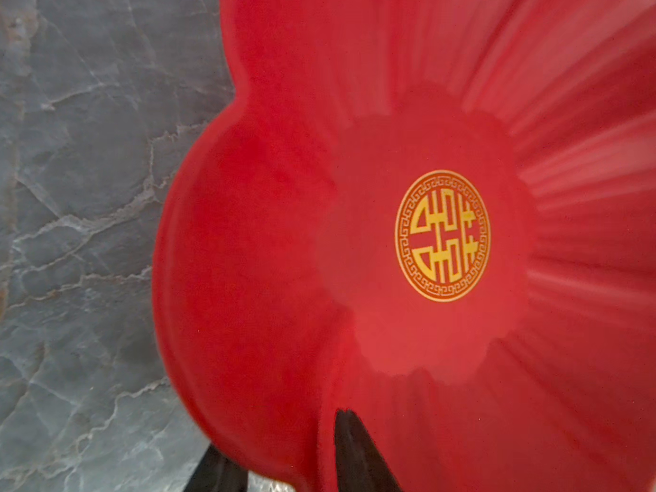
[request] need distance point [70, 101] to point [568, 391]
Options: 9.4 in | 19.4 in
[reply] 9.4 in
[request] From the camera, how far is point [61, 446]?
Options: 3.7 in | 1.7 in
[reply] 3.7 in
[request] What distance is point [568, 391] from the camera at?
Options: 10.6 in | 16.8 in | 6.7 in
[reply] 6.7 in
[request] From where the camera stands, is point [547, 144] or point [70, 101] closer?
Options: point [70, 101] | point [547, 144]
[reply] point [70, 101]
[request] Quick one: depth of point [475, 208]?
Options: 14.7 in | 10.0 in | 6.8 in | 21.5 in
[reply] 6.8 in
[request] Tell me the distance between point [458, 395] and point [61, 446].
Options: 4.0 in | 6.4 in | 2.5 in | 1.6 in
[reply] 6.4 in
[request] So how far away from us is point [458, 395] in this picture?
Options: 3.1 in | 6.4 in
[reply] 6.4 in
